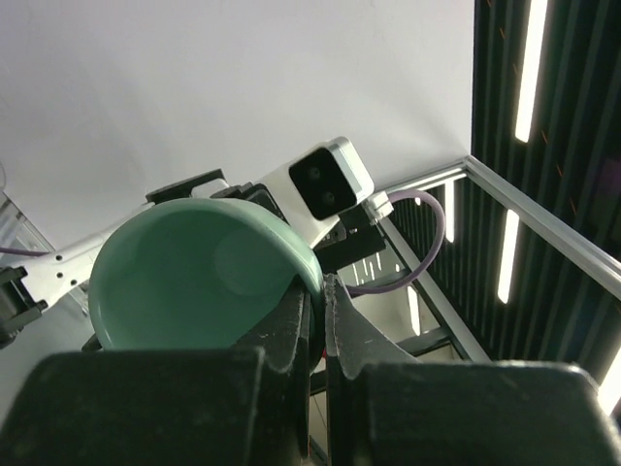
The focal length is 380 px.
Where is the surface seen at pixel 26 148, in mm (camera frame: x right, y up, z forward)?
(-501, 148, 650)

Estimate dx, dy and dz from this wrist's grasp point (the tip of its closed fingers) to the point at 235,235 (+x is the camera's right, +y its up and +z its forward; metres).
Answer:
(-0.038, 0.018, 0.027)

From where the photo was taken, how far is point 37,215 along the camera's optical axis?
72.3 cm

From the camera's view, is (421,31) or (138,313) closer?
(138,313)

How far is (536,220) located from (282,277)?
66.2 cm

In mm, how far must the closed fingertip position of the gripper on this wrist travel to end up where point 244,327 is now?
51

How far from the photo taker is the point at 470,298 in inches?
153.03

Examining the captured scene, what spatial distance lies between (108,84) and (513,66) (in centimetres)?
235.2

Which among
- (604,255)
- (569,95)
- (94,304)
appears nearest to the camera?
(94,304)

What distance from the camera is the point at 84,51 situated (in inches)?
23.20

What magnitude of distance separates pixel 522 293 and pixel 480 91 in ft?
5.154

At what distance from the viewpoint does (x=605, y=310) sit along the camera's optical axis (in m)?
2.196

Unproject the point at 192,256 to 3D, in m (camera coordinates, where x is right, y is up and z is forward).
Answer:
(-0.056, -0.011, 0.172)

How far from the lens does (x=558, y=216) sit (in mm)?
2250

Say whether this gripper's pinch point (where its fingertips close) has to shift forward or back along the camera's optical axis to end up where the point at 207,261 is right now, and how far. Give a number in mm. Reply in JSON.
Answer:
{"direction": "forward", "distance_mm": 30}

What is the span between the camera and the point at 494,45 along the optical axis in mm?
2363

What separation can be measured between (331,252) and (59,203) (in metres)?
0.577

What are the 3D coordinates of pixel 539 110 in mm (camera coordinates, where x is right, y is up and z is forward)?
(1273, 699, 2127)

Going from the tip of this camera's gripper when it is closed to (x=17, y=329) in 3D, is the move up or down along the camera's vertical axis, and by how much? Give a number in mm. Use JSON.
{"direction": "down", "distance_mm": 93}

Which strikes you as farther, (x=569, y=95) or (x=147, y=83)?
(x=569, y=95)

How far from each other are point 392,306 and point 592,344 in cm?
225.2

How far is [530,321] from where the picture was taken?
297.9cm

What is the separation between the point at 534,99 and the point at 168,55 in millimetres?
2157

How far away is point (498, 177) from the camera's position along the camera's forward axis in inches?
31.79

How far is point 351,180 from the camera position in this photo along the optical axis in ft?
0.759

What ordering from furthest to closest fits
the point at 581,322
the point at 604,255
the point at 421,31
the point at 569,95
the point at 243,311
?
the point at 581,322 → the point at 569,95 → the point at 421,31 → the point at 604,255 → the point at 243,311

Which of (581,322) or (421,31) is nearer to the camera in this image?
(421,31)
